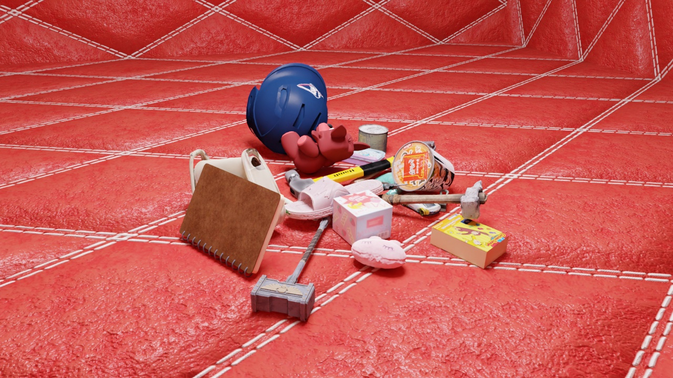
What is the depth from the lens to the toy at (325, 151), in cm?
128.8
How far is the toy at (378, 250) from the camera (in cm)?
94.6
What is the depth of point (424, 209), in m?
1.131
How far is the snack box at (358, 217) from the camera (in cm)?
102.6
